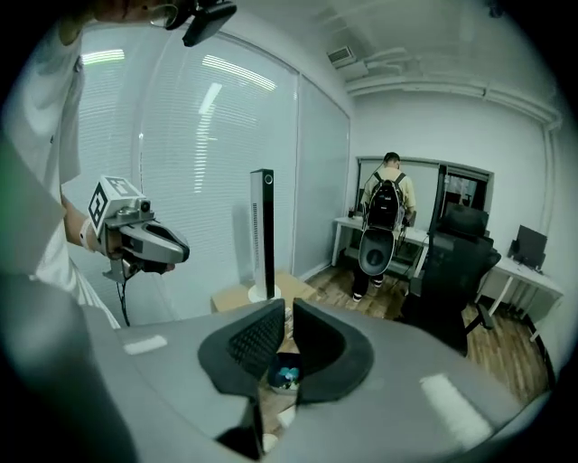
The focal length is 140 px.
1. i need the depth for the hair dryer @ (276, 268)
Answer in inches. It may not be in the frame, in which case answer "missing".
missing
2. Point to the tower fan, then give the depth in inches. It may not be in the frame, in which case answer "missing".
(263, 236), 30.8 inches
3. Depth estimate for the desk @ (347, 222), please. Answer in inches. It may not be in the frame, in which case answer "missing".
71.2
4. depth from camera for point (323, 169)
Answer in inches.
59.4
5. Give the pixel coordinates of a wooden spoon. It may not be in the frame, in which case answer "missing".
missing
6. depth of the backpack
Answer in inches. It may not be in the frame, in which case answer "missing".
42.0
